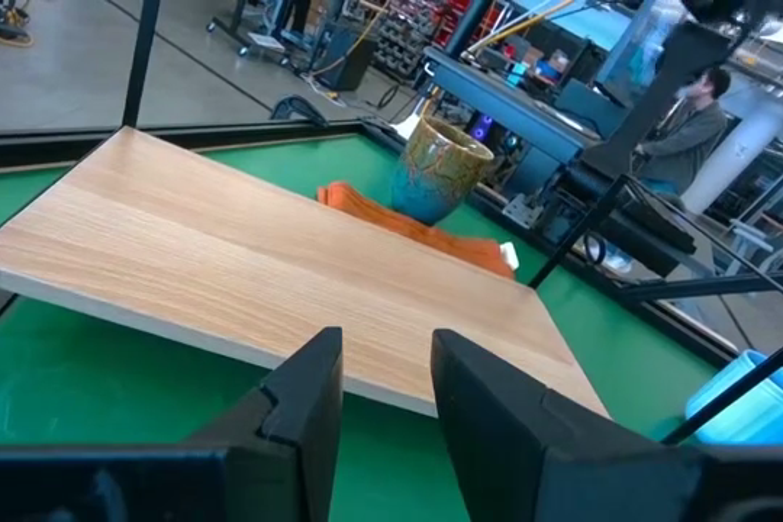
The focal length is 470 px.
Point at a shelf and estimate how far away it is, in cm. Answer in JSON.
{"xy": [271, 276], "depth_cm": 32.1}
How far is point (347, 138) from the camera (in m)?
0.818
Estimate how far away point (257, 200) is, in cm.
39.1
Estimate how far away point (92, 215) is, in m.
0.291
